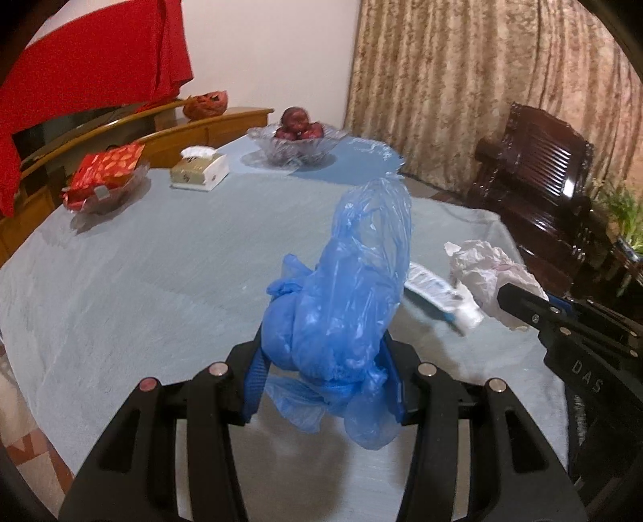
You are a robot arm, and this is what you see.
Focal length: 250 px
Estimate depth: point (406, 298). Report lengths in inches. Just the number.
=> 10.9
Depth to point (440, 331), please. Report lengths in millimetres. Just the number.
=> 241
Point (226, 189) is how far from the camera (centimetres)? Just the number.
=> 47.1
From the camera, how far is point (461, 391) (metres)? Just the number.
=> 0.064
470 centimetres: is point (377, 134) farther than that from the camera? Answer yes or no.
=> No.
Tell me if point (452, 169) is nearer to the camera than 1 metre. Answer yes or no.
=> No.
